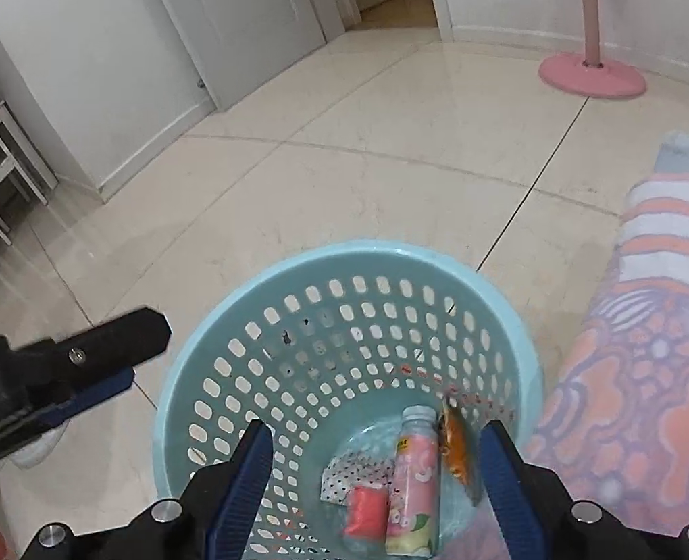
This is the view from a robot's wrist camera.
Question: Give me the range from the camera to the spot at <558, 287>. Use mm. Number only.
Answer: 629

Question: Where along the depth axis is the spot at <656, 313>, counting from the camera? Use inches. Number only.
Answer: 5.9

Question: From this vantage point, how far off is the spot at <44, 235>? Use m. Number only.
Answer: 1.679

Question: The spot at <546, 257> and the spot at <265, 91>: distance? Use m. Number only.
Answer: 1.510

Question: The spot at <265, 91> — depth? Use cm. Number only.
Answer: 172.8

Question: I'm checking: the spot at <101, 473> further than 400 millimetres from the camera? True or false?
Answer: true

